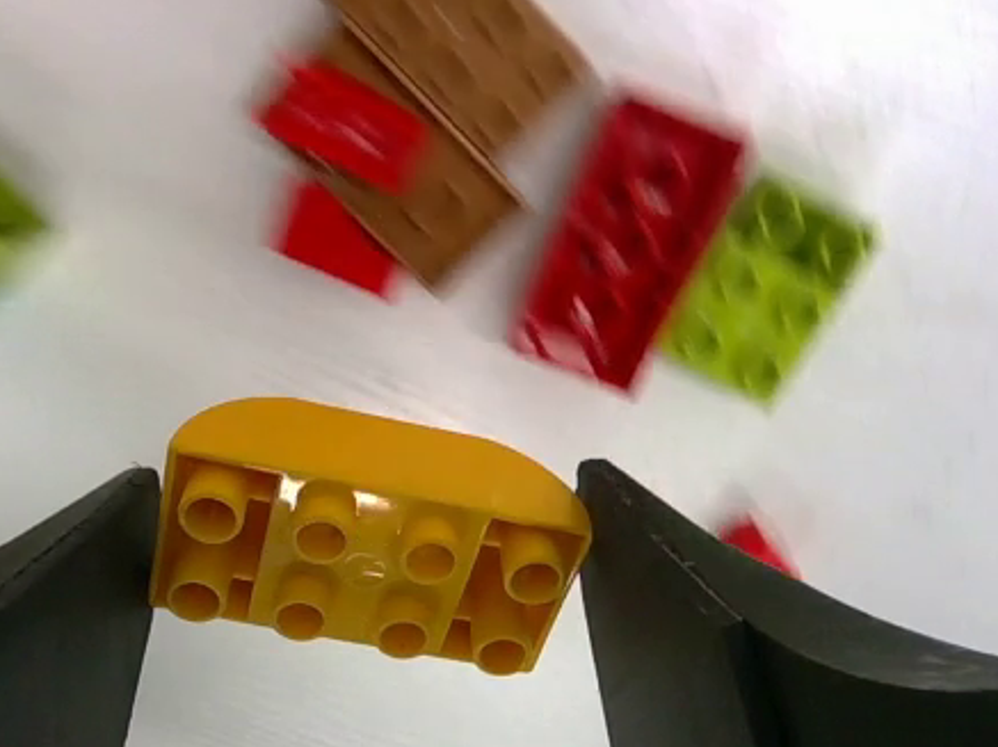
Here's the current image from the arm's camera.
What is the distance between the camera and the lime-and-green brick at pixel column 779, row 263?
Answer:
20.3 cm
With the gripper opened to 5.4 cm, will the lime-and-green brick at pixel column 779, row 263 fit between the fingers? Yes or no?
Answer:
yes
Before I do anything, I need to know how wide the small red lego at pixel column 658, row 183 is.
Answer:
3.1 cm
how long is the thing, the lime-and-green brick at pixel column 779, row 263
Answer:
4.6 cm
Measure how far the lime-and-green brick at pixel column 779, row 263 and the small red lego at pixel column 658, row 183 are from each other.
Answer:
3.3 cm
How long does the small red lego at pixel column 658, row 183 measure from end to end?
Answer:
6.1 cm
